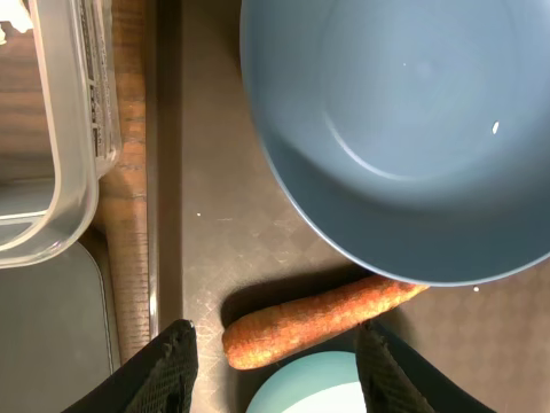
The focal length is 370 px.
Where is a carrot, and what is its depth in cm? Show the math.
Position in the image: (279, 330)
Edge pixels: (316, 294), (332, 336)
Apparent size = √((332 − 316)² + (336 − 294)²) = 45 px
True size ≈ 2.2 cm
Depth = focal length × true size ÷ apparent size = 370 × 2.2 ÷ 45 = 18.1 cm
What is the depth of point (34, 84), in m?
0.166
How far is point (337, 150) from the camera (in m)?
0.195
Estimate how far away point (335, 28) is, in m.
0.182
